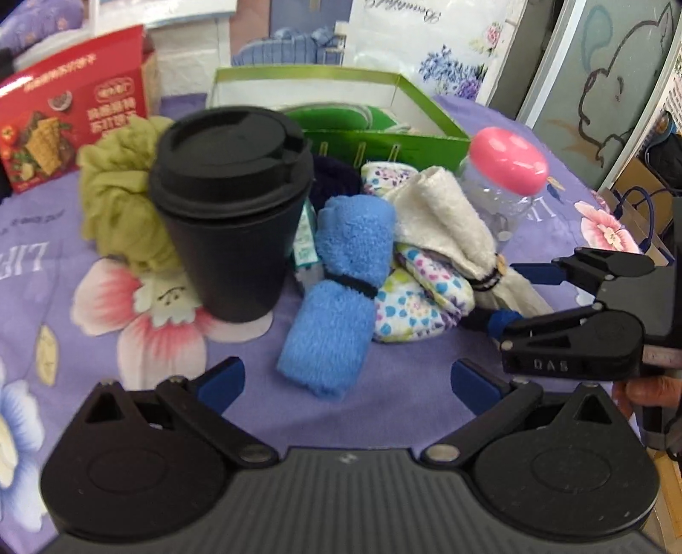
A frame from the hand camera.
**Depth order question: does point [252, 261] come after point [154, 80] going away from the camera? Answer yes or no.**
no

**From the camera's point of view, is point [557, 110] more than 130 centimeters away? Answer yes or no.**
no

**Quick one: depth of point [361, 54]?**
That's 41.3 centimeters.

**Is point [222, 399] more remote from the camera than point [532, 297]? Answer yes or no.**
no

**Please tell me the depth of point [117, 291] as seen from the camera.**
It's 19.4 centimeters away.

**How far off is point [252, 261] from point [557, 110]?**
Around 87.1 centimeters, point to point.

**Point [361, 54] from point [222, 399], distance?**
51.5 centimeters

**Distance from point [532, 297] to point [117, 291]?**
They're about 31.9 centimeters apart.

